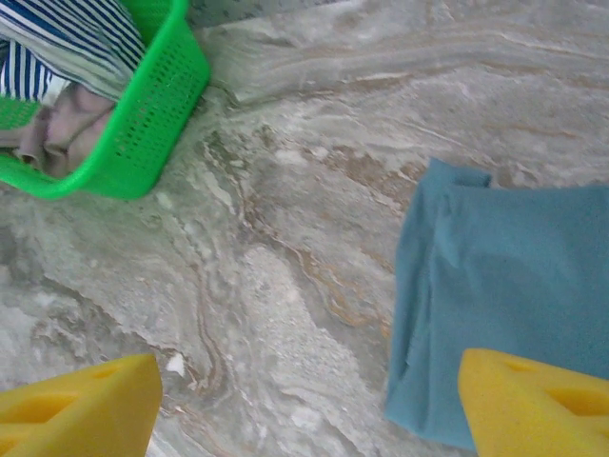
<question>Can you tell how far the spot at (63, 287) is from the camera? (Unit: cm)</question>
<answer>43.5 cm</answer>
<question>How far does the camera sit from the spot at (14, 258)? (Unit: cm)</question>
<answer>49.5 cm</answer>
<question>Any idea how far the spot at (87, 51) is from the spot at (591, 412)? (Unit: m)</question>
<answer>0.502 m</answer>
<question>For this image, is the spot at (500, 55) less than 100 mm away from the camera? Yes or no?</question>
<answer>No</answer>
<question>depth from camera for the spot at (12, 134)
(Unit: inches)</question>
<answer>20.2 in</answer>
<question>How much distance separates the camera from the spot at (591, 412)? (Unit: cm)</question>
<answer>7.0 cm</answer>
